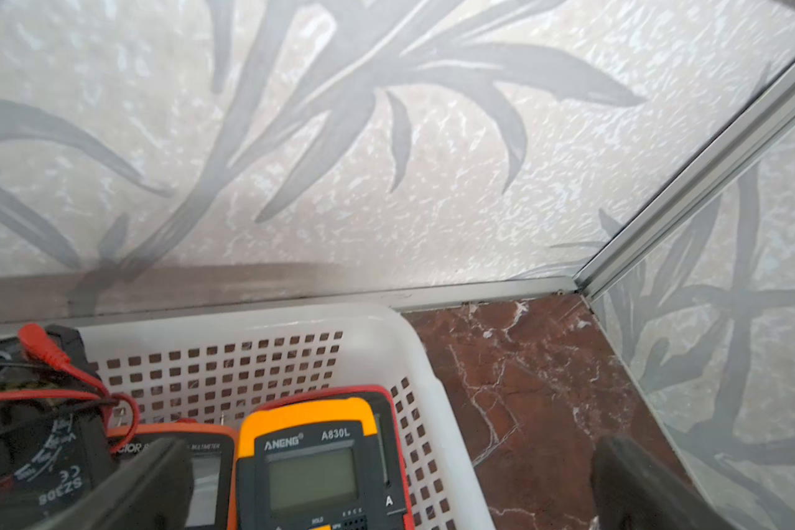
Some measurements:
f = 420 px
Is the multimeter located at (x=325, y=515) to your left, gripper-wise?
yep
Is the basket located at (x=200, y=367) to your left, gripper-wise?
yep
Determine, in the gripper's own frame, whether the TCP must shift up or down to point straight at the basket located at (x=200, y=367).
down
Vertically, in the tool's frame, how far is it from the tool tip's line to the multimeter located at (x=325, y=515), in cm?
11 cm down
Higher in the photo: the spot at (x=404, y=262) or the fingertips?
the spot at (x=404, y=262)
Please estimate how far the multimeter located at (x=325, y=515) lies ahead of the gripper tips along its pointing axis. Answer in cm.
5 cm
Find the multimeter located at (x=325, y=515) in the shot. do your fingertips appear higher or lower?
higher
